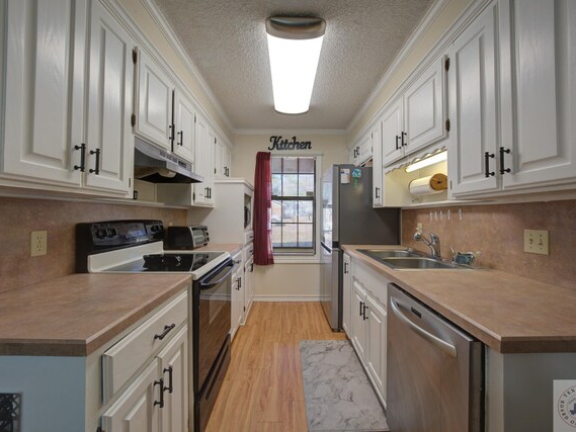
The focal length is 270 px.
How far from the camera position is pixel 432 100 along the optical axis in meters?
1.73

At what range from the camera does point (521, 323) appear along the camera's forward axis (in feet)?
2.70

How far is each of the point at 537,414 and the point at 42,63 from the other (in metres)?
1.87

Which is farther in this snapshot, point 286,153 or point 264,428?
point 286,153

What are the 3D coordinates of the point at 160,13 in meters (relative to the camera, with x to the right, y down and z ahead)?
(-0.84, -1.33, 1.79)

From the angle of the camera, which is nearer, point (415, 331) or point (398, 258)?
point (415, 331)

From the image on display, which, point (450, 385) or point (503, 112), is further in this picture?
point (503, 112)

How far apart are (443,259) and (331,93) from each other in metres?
1.98

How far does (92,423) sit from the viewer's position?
714 mm

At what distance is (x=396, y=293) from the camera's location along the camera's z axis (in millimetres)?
1431

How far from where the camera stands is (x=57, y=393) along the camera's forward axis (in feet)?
2.26

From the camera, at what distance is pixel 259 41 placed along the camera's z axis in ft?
6.87

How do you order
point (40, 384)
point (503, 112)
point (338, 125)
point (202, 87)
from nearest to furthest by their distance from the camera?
point (40, 384) → point (503, 112) → point (202, 87) → point (338, 125)

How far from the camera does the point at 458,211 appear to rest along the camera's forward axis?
6.44 ft

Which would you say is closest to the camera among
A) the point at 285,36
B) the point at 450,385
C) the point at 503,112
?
the point at 450,385

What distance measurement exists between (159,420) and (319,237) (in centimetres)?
323

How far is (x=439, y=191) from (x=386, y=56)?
121 cm

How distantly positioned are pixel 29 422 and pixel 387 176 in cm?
261

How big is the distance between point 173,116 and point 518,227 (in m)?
2.31

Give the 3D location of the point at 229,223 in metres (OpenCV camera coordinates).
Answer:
(-0.68, 0.08, 3.17)

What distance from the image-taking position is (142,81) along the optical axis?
1594 mm

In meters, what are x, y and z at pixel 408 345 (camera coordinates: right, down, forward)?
(0.56, 0.60, 1.27)

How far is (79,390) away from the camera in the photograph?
69 centimetres
